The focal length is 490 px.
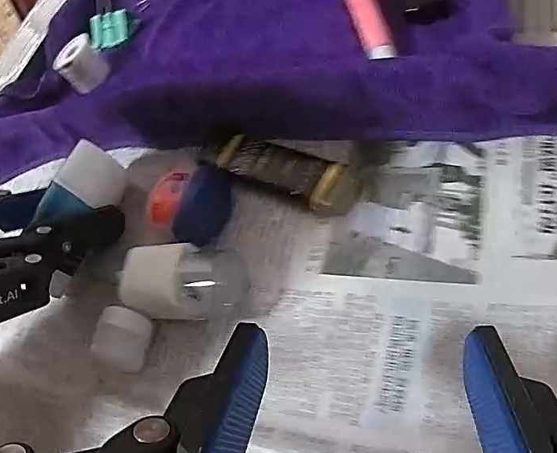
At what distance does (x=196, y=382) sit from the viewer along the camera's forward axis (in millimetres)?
96

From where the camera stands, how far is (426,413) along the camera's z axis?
5.76 inches

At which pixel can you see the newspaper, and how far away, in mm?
[436, 426], 142 mm

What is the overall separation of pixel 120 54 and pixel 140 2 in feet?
0.21

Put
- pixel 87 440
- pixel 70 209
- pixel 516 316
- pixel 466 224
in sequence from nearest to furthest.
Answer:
pixel 516 316
pixel 466 224
pixel 87 440
pixel 70 209

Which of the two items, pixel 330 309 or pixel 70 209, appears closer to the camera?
pixel 330 309

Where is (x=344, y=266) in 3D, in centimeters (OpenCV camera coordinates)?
(2.5, 1.5, 18.7)

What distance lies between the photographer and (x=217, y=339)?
0.639ft

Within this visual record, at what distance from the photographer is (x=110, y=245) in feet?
0.81

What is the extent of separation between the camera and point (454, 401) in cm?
14.4

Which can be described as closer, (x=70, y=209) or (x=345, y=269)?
(x=345, y=269)

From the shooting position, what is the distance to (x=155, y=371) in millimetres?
198

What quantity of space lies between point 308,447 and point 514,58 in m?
0.15

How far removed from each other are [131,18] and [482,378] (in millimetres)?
337

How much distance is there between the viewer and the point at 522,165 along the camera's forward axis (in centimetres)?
17.2

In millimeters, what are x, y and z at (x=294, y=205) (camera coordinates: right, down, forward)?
(7, -9, 210)

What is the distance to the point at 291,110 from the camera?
0.684 feet

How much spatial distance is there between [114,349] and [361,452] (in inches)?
4.27
